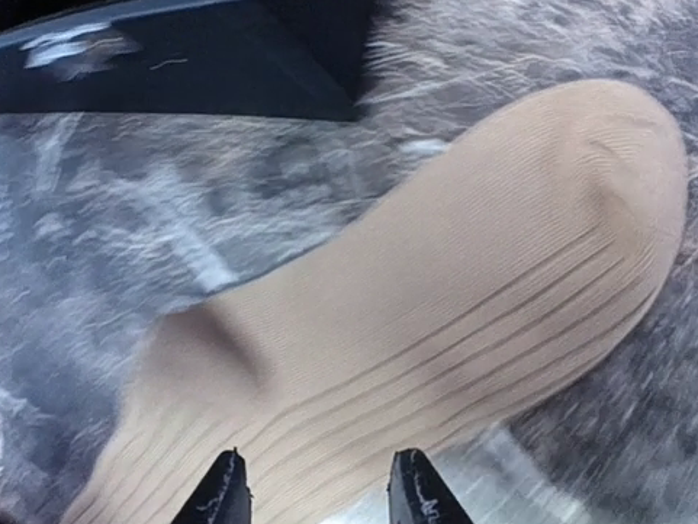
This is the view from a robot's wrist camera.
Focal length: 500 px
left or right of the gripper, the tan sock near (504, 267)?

Right

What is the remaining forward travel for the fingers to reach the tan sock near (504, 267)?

0.052 m

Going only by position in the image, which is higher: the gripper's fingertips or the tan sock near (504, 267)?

The tan sock near (504, 267)

